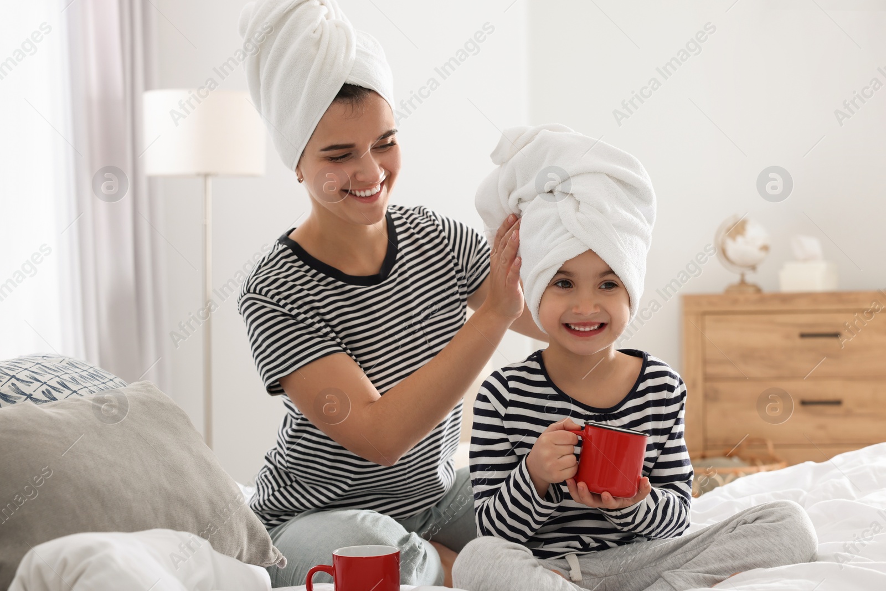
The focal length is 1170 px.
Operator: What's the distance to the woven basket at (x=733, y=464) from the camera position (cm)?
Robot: 391 cm
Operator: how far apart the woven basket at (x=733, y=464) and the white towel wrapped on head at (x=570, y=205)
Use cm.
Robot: 213 cm
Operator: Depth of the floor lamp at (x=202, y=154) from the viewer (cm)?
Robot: 357 cm
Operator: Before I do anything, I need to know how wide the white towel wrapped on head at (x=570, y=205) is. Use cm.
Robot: 30 cm
